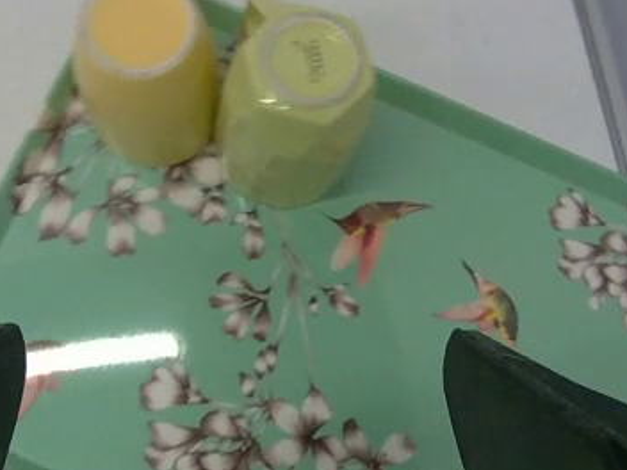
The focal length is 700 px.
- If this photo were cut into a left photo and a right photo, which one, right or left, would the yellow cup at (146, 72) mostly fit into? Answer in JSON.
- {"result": "left"}
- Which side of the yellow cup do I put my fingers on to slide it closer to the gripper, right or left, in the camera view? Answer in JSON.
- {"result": "left"}
